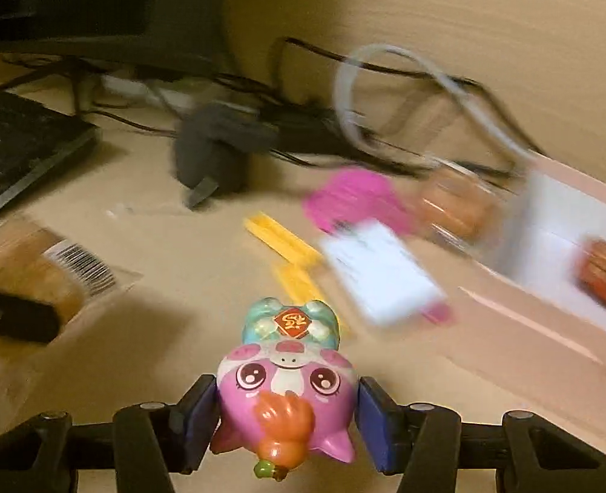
- From the camera, how far is the glossy pink plastic pig toy, in meters? Leave out the unit.
= 0.120
- Give the pixel coordinates of the beige worktop.
= [416, 377]
- Who's closer to the camera, point [589, 317] or point [301, 15]?
= point [589, 317]
- camera to point [138, 54] longer than camera to point [59, 399]?
= Yep.
